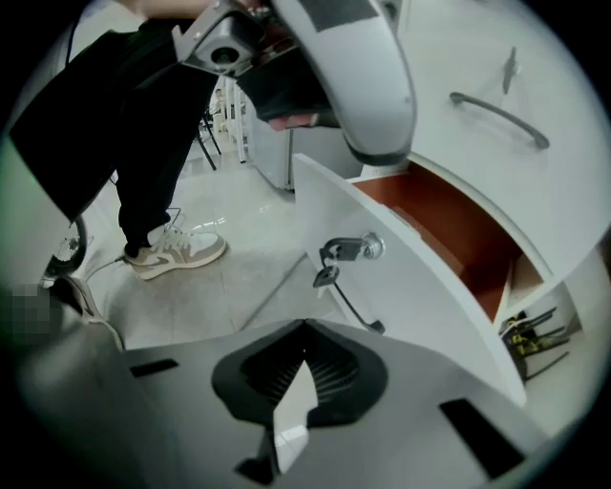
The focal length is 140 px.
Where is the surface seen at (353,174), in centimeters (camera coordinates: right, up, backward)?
(22.9, 35.0, -64.6)

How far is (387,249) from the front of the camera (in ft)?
0.335

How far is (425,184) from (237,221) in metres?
0.513

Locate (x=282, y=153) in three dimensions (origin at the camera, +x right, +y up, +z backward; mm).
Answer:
(-80, 300, -418)

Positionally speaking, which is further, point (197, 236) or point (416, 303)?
point (197, 236)

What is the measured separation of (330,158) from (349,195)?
511 millimetres

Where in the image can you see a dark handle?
(359,310)

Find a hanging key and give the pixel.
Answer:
[326, 277]

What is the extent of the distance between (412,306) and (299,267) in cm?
26.5

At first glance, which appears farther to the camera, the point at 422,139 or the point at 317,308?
the point at 317,308

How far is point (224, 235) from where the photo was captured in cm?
38.8

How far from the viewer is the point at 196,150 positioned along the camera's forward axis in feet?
4.014

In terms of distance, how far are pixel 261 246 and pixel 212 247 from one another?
12.3 centimetres

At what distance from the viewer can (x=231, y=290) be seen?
28.2 centimetres

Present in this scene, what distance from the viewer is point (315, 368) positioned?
0.296ft

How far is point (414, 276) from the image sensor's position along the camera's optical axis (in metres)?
0.087

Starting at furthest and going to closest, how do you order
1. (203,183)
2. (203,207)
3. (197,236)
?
(203,183) → (203,207) → (197,236)

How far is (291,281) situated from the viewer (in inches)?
12.30

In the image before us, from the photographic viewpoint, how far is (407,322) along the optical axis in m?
0.086
